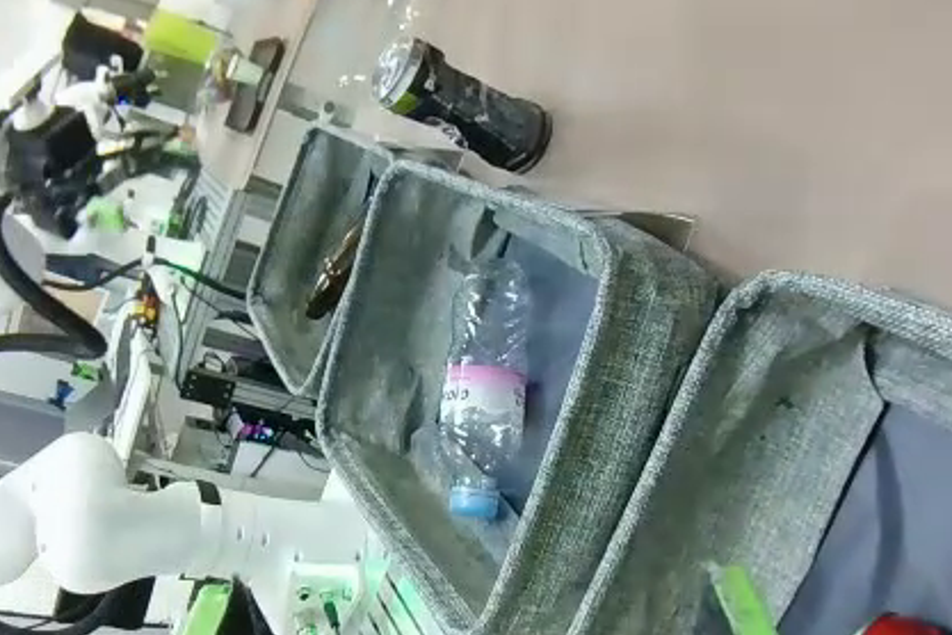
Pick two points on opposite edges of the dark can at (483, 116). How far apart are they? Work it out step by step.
True span ≈ 13.9 cm
Edge pixels: (380, 61), (543, 148)
Span in the image = √((543 − 380)² + (148 − 61)²) = 185 px
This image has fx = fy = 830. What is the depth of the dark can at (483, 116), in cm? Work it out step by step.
Distance = focal length × true span ÷ span in the image = 830 × 13.9 ÷ 185 = 62.4 cm
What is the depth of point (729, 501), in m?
0.352
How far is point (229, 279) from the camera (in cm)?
227.9
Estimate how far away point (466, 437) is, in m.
0.532
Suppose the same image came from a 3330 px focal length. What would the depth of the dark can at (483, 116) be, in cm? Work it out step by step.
Distance = focal length × true span ÷ span in the image = 3330 × 13.9 ÷ 185 = 250.2 cm
